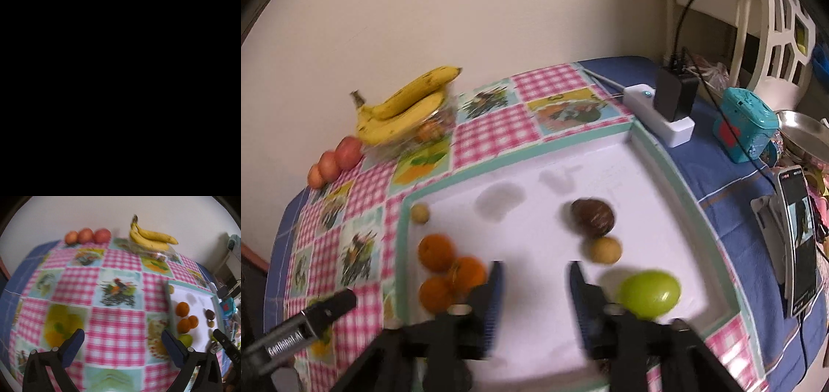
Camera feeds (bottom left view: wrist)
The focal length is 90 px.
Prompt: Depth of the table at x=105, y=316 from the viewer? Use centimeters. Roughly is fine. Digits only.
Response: 20

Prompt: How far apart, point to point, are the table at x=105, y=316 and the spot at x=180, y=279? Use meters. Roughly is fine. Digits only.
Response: 0.29

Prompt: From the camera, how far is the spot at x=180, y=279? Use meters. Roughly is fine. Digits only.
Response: 0.28

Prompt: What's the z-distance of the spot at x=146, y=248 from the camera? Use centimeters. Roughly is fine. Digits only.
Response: 27

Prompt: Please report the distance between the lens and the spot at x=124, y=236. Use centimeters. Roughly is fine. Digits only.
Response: 38

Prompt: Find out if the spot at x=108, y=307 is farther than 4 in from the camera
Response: Yes

